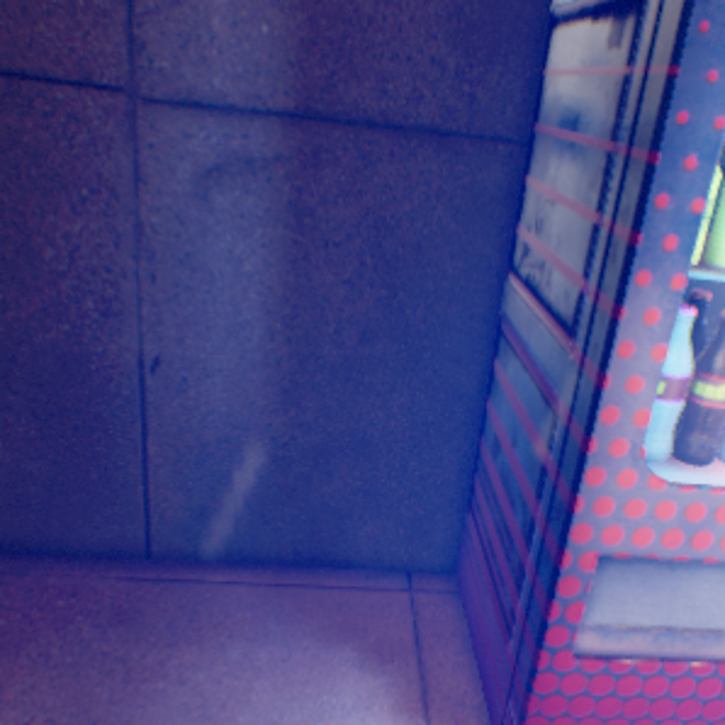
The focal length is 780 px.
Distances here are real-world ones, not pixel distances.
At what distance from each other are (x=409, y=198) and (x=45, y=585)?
4.90 ft

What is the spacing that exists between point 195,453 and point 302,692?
2.51 ft

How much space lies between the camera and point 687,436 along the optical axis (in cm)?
159

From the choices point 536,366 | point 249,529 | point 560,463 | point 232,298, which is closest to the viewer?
point 560,463

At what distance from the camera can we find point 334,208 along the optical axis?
209 cm

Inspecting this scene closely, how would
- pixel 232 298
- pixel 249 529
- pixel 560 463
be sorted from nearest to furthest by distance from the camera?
pixel 560 463, pixel 232 298, pixel 249 529

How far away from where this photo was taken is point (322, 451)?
2.31 meters

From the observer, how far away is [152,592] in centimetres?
225

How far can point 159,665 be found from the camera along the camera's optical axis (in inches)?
77.2

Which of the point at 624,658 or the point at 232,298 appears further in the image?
the point at 232,298

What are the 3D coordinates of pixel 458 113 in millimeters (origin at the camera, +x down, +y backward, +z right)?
(-609, -2019, 247)

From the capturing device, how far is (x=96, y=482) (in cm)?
232

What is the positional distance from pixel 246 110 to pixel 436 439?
1.02 metres

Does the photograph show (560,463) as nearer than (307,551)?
Yes

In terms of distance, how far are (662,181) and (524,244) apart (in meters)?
0.74

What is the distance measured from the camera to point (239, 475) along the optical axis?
233 centimetres

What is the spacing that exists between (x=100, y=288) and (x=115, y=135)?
0.39 meters

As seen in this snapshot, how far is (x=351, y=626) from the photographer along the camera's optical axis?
2166 mm

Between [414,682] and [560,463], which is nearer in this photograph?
[560,463]

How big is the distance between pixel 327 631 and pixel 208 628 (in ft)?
1.07

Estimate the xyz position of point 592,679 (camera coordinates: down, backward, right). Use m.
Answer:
(0.68, -1.57, 0.49)

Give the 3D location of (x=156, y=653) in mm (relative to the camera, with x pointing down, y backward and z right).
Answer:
(768, -2004, -535)

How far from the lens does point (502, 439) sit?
2.01 metres
